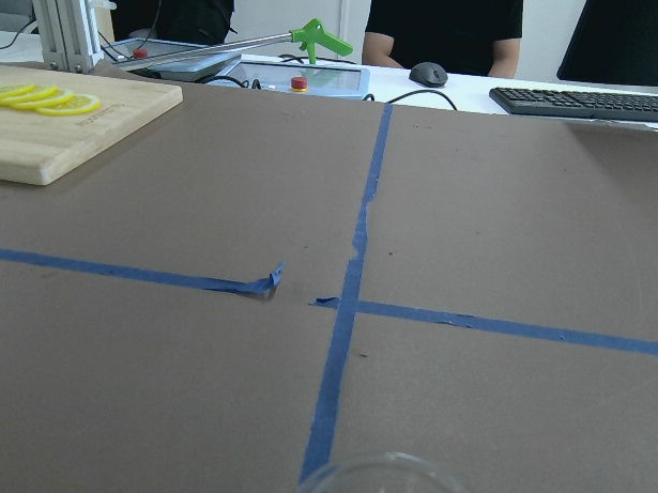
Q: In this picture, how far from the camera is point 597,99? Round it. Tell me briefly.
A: 1.02m.
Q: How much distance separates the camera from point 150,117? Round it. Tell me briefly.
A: Maybe 0.49m.
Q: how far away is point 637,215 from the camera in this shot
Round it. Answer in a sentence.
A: It's 0.39m away.
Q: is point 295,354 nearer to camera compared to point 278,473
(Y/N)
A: N
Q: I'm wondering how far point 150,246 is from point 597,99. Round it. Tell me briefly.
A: 1.02m or so.
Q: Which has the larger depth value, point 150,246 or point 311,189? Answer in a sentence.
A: Point 311,189 lies farther out.
